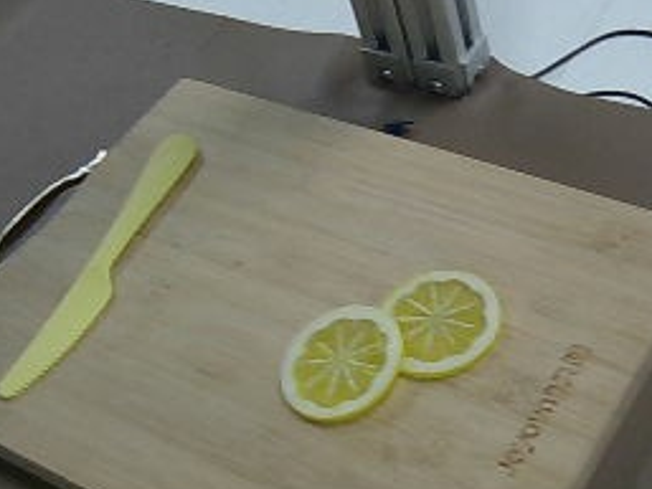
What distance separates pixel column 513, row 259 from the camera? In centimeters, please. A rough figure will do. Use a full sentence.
Relative to the camera, pixel column 513, row 259 sits at a depth of 54 cm.
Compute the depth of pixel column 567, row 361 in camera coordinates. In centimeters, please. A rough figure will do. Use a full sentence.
From the viewpoint of this photo, pixel column 567, row 361 is 49 cm away.
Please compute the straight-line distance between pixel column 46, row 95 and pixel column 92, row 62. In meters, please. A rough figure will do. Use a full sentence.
A string stretched from pixel column 46, row 95 to pixel column 92, row 62 would measure 0.04 m.
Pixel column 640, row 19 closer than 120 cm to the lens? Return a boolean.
True
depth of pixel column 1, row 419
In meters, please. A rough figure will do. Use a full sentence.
In camera coordinates, pixel column 1, row 419 has a depth of 0.56 m.
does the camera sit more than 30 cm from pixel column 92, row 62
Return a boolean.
True
